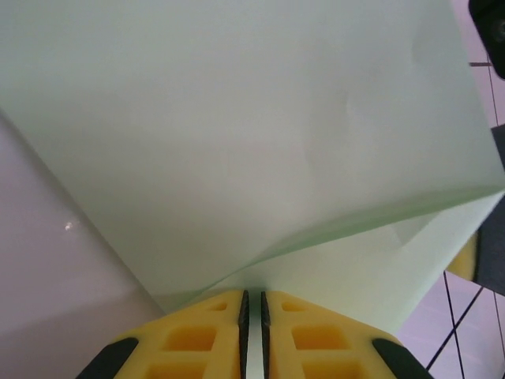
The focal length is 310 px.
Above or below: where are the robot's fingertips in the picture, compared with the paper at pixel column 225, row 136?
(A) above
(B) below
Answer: B
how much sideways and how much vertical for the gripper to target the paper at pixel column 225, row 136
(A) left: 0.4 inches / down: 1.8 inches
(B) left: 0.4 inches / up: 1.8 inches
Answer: B
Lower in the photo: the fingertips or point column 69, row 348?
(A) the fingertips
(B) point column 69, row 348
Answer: B
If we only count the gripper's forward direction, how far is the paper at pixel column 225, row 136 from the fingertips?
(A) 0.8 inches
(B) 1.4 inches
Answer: A
